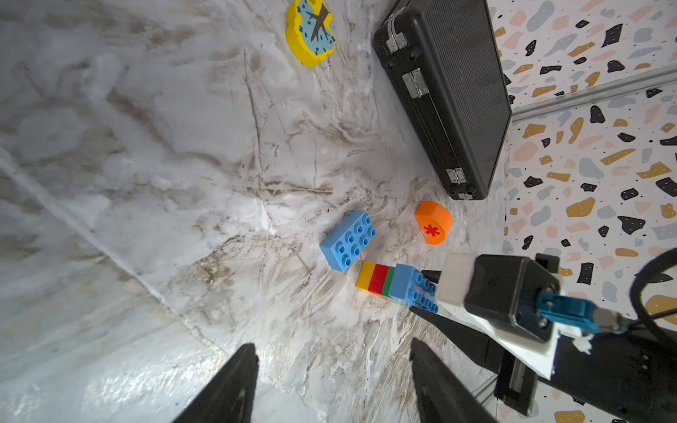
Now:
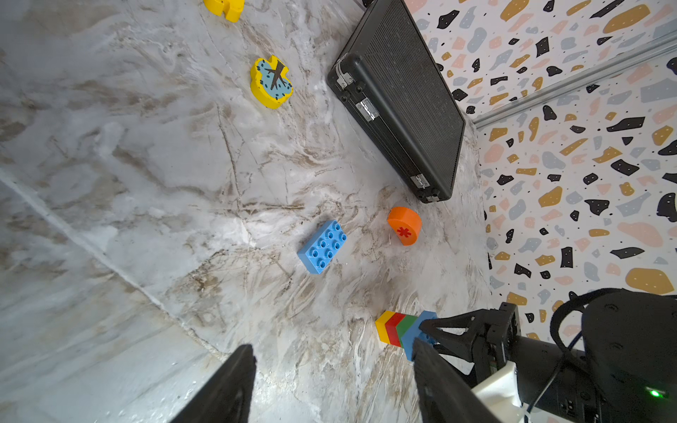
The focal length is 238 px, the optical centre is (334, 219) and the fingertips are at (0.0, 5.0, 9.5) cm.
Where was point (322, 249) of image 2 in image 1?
[349, 244]
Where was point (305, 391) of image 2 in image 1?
[313, 396]
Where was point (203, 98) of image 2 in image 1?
[227, 39]
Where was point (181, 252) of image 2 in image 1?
[189, 235]
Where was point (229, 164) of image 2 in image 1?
[253, 130]
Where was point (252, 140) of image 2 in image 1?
[282, 103]
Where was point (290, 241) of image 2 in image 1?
[313, 231]
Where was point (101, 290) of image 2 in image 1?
[87, 277]
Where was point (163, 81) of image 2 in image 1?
[178, 8]
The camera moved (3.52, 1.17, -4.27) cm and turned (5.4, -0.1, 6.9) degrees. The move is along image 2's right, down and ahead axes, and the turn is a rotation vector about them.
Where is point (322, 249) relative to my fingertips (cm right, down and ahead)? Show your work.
Same point in image 1: (349, 244)
Lens distortion: small
With the camera's turn undone = (349, 244) rotated by (-5.4, 0.1, -6.9) degrees = (354, 265)
Shift in x = 354 - 322 = 32 px
Pixels from centre = 354 - 334 = 20 px
Depth = (focal length * move right - pixels from centre * move ahead) / shift = (238 * 3.52 - 20 * (-4.27)) / 32 = (837.76 - (-85.4)) / 32 = 923.16 / 32 = 28.8 cm
Right of the camera ~ -1.5 cm
Down from the camera ~ 3.4 cm
From the fingertips = (right, down, depth) - fingertips = (-1.5, 3.4, 28.8) - (0.0, 5.0, 9.5) = (-1.5, -1.6, 19.3) cm
If I closed now, would that point be between the fingertips? no
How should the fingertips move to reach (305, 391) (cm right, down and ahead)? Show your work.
Same point in image 1: (313, 396)
Lens distortion: small
With the camera's turn undone = (313, 396) rotated by (-5.4, 0.1, -6.9) degrees = (336, 435)
Shift in y = 435 - 391 = 44 px
Pixels from centre = 435 - 219 = 216 px
Depth = (focal length * move down - pixels from centre * move ahead) / shift = (238 * 1.17 - 216 * (-4.27)) / 44 = (278.46 - (-922.32)) / 44 = 1200.78 / 44 = 27.3 cm
Right of the camera ~ -3.3 cm
Down from the camera ~ 18.5 cm
From the fingertips = (right, down, depth) - fingertips = (-3.3, 18.5, 27.3) - (0.0, 5.0, 9.5) = (-3.3, 13.5, 17.8) cm
If I closed now, would that point be between the fingertips? no
